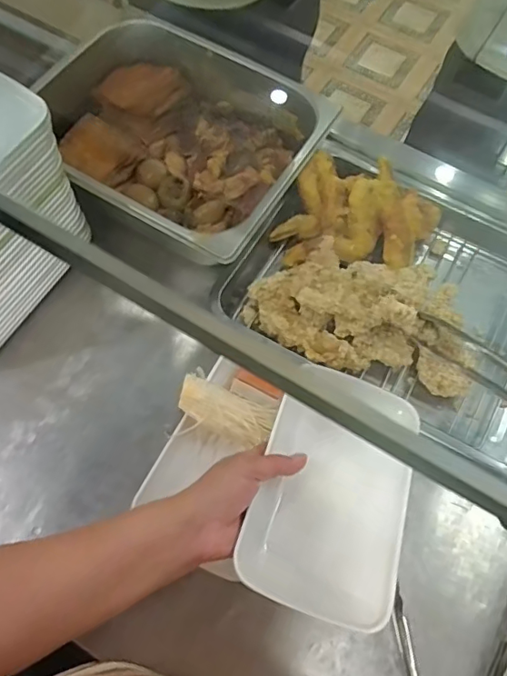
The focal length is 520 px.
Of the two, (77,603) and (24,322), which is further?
(24,322)

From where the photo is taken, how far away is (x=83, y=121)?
638mm

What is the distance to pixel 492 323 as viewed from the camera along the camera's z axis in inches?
24.56

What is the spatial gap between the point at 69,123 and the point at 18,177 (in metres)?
0.217

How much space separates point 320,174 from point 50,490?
0.445 metres

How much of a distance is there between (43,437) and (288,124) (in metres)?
0.469

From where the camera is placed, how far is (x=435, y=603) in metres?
0.493

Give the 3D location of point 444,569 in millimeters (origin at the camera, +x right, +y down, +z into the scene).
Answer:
(183, 221, 501)

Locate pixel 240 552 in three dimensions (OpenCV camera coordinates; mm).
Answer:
(-10, 167, 406)

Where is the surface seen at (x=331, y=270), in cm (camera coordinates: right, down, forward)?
(8.5, -7.4, 57.1)

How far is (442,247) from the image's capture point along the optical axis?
642mm

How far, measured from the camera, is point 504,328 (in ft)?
2.021

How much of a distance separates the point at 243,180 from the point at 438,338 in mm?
303

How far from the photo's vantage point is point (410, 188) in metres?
0.625

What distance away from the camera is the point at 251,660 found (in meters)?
0.455

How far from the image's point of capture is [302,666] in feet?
1.501

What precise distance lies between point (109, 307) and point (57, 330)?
61 mm

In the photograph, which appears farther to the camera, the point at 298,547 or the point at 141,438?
the point at 141,438

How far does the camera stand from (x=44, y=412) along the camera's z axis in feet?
1.795

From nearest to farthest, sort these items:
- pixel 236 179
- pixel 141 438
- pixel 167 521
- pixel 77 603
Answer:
pixel 77 603 → pixel 167 521 → pixel 141 438 → pixel 236 179

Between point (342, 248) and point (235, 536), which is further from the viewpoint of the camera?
point (342, 248)

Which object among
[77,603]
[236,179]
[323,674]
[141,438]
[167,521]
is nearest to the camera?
[77,603]

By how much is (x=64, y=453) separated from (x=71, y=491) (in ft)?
0.128
